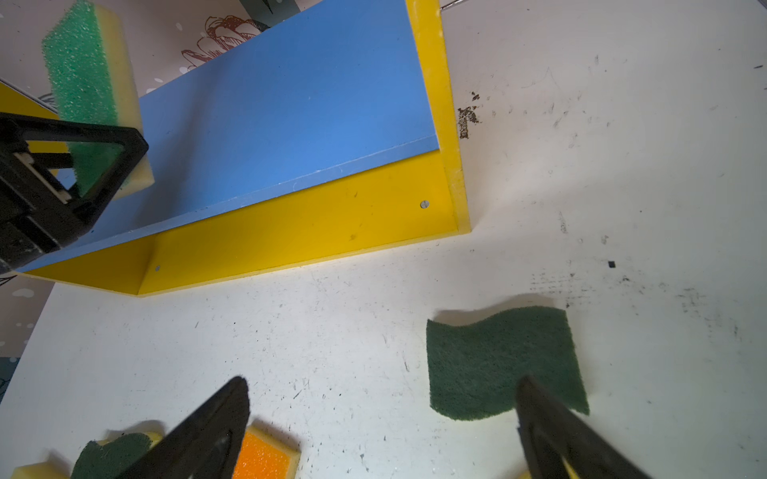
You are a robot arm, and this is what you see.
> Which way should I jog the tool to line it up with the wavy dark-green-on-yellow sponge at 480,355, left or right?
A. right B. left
A. right
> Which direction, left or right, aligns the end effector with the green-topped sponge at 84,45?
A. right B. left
B. left
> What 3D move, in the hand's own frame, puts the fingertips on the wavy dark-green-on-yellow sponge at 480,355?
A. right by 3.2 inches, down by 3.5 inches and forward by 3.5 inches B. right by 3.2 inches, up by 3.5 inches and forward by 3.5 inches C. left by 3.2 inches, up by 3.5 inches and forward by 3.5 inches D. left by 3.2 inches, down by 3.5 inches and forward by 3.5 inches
A. right by 3.2 inches, down by 3.5 inches and forward by 3.5 inches
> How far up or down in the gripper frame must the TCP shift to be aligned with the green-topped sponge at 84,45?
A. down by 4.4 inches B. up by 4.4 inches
B. up by 4.4 inches
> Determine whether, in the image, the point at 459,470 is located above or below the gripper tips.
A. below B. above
A. below
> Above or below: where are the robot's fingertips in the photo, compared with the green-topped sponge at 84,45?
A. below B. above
A. below
